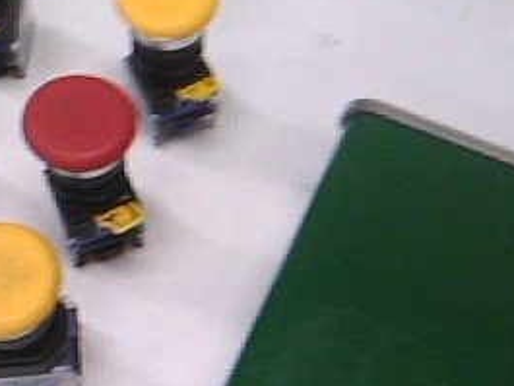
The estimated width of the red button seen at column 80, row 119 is 3.7 centimeters.
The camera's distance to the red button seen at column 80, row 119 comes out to 31.2 centimeters.
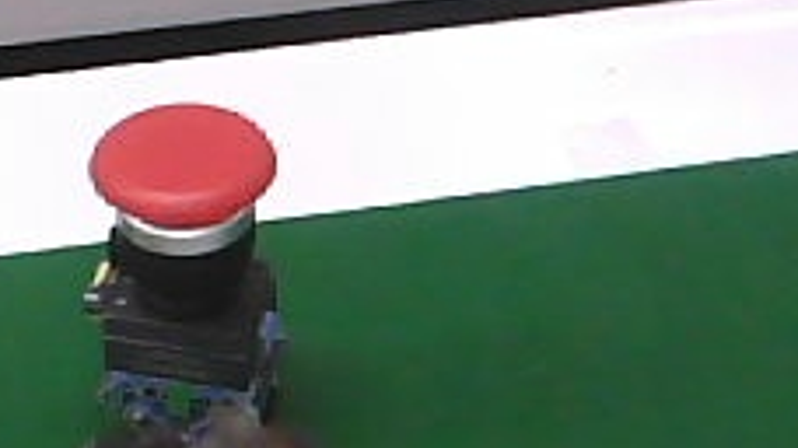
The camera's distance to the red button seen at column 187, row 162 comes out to 35.5 centimeters.
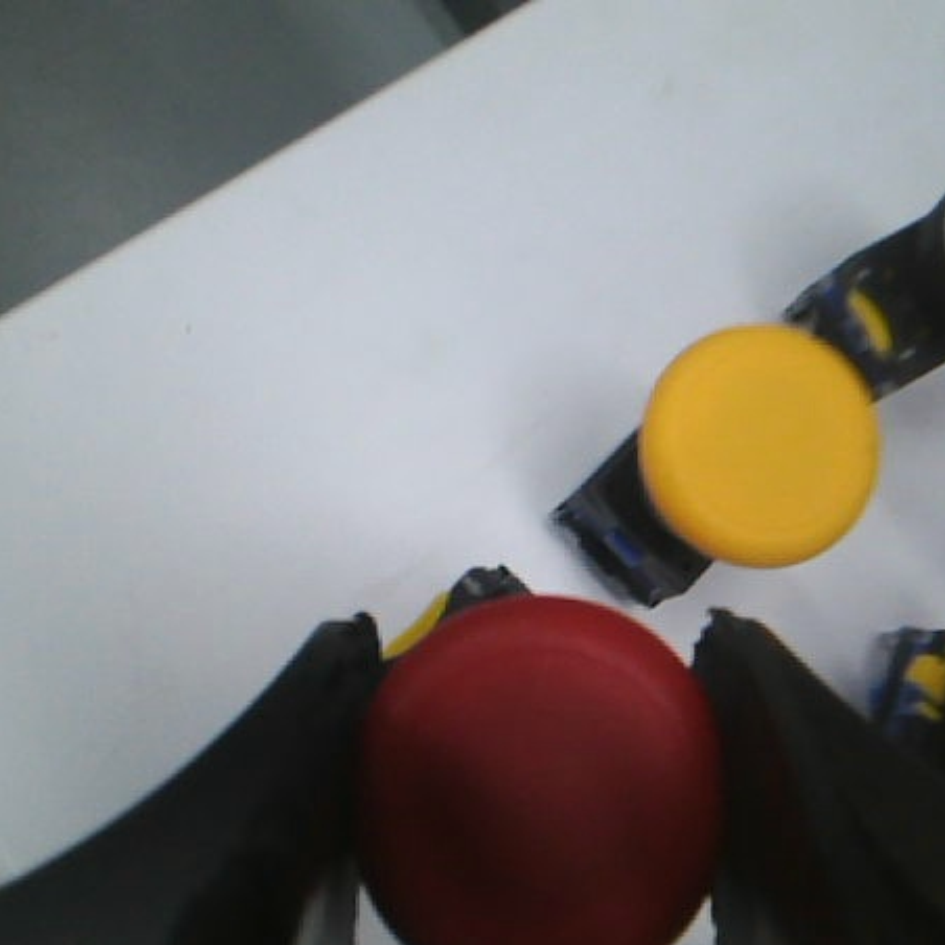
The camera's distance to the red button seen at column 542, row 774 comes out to 10.3 centimeters.
